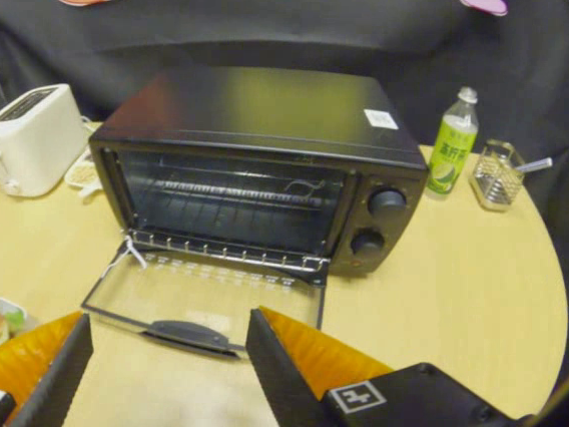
the white toaster seen at x=30, y=137 z distance from camera: 37 cm.
the door handle seen at x=188, y=335 depth value: 31 cm.
more distant of the black toaster oven seen at x=263, y=156 / point x=133, y=181: Point x=133, y=181.
camera proximity point x=130, y=14 vs point x=9, y=99: Point x=130, y=14.
closest to lens, point x=107, y=68 or point x=166, y=348: Point x=166, y=348.
